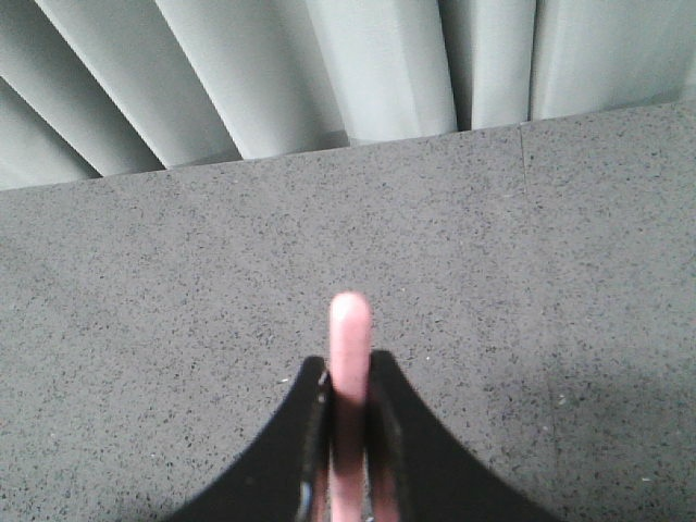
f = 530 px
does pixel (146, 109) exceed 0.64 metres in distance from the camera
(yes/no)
no
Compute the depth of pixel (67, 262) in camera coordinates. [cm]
Maybe 45.0 centimetres.
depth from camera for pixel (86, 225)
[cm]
Approximately 47.1 centimetres.
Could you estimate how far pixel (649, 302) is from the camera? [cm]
Close to 30.1 centimetres.
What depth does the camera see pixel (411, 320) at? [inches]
Approximately 13.2 inches.
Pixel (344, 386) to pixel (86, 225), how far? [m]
Somewhere around 0.438 metres.
